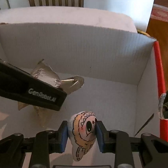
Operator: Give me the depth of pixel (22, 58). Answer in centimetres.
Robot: ~27.9 centimetres.
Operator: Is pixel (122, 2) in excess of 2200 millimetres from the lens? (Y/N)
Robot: N.
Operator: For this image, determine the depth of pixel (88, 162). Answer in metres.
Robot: ~0.190 metres.
